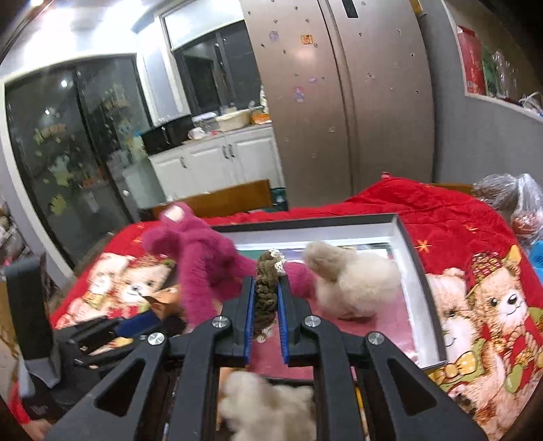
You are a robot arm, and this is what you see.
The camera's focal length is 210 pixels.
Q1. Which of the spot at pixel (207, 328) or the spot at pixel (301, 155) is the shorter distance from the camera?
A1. The spot at pixel (207, 328).

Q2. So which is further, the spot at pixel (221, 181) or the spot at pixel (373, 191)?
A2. The spot at pixel (221, 181).

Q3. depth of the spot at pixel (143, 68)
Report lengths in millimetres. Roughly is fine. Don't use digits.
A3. One thousand four hundred eighty-five millimetres.

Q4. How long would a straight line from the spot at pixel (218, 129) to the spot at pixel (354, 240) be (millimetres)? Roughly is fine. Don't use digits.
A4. One thousand seven hundred twenty-nine millimetres.

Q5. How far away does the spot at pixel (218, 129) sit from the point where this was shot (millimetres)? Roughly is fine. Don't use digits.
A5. One thousand six hundred sixty-four millimetres.

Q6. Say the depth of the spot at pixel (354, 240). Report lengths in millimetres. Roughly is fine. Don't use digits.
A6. Two hundred seventy-four millimetres.

